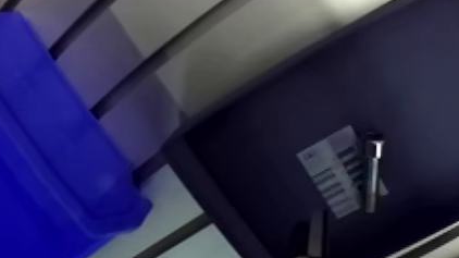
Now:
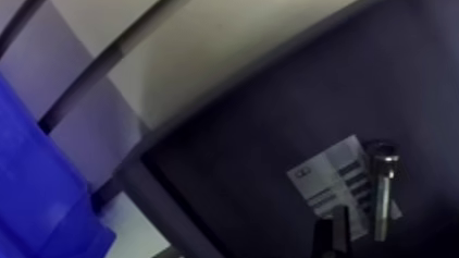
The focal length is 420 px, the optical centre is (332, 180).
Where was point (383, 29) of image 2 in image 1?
[373, 44]
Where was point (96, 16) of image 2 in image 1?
[148, 26]
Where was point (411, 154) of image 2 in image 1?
[396, 141]
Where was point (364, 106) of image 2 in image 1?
[358, 103]
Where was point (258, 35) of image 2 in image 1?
[277, 46]
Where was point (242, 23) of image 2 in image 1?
[265, 37]
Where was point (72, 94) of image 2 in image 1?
[122, 87]
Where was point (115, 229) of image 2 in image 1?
[152, 200]
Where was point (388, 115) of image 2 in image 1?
[377, 111]
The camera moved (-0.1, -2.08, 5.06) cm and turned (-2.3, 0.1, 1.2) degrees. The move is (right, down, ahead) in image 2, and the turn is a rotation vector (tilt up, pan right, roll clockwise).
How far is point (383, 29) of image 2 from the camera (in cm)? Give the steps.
In image 1: (373, 44)
Lens distortion: too large to triangulate
Depth by eye ≈ 16.2 cm
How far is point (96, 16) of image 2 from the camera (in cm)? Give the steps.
In image 1: (148, 26)
Lens distortion: too large to triangulate
Depth by eye ≈ 15.6 cm
